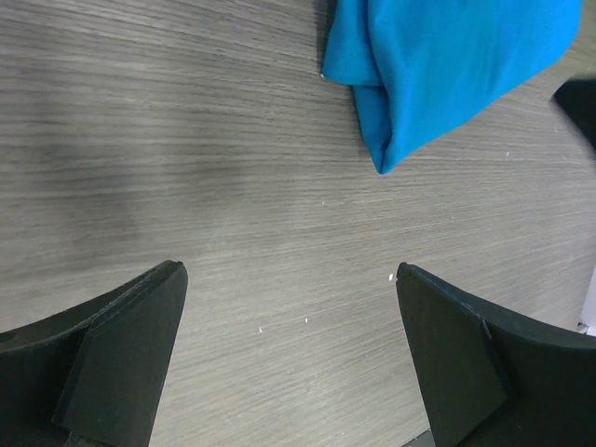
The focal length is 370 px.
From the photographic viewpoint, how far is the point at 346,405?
11.38 inches

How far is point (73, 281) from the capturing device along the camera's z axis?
0.154m

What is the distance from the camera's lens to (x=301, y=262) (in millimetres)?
225

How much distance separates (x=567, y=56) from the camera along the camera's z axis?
1.174ft

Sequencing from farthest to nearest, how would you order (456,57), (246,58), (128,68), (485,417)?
(456,57) → (246,58) → (128,68) → (485,417)

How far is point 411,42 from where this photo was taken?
0.180 m

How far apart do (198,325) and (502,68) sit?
24.9 cm

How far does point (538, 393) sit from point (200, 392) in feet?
0.605

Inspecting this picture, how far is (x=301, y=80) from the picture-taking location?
19.4 centimetres

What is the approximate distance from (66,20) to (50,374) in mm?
128

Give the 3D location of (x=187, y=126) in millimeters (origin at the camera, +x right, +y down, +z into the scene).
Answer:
(-51, -45, 166)

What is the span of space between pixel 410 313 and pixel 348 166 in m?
0.118

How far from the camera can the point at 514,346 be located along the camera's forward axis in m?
0.071

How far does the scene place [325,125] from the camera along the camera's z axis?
210mm

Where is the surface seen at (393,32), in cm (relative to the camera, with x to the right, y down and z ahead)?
(4.6, -9.3, 17.5)

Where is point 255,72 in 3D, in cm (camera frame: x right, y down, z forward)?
(-2.1, -7.5, 17.8)

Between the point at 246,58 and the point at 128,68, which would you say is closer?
the point at 128,68

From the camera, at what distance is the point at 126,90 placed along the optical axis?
0.148 metres

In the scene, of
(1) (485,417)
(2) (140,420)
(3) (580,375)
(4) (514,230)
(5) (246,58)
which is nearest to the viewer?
(3) (580,375)

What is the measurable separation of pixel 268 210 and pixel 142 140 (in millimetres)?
74

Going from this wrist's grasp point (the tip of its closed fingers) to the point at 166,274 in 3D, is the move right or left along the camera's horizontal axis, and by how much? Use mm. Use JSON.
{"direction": "left", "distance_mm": 43}

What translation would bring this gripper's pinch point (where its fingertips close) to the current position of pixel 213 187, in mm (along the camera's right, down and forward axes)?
(-39, -37, 31)

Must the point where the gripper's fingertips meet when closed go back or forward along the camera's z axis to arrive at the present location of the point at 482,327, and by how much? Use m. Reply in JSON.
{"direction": "back", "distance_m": 0.066}

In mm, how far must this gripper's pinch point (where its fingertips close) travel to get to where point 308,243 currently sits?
76

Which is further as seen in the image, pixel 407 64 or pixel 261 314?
pixel 261 314

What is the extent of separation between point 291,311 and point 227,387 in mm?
58
